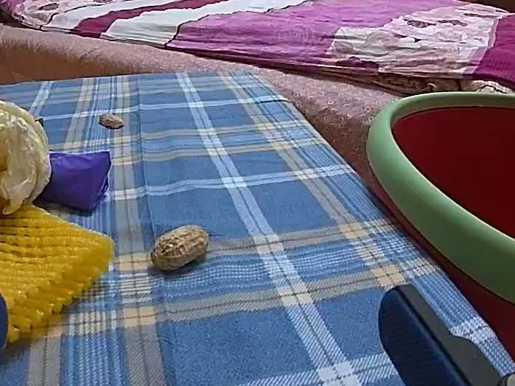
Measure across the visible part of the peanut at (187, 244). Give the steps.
Actual size: about 3.0 cm
Endpoints: (151, 262), (208, 234)
Size in the image = sqrt((208 - 151)^2 + (262 - 234)^2) = 64 px
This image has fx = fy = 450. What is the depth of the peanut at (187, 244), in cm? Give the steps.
Distance = focal length * actual size / size in the image = 450 * 3.0 / 64 = 21.1 cm
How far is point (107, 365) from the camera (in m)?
0.154
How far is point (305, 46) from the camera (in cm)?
86.2
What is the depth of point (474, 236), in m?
0.181
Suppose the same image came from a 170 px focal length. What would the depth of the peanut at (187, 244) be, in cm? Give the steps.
Distance = focal length * actual size / size in the image = 170 * 3.0 / 64 = 8.0 cm
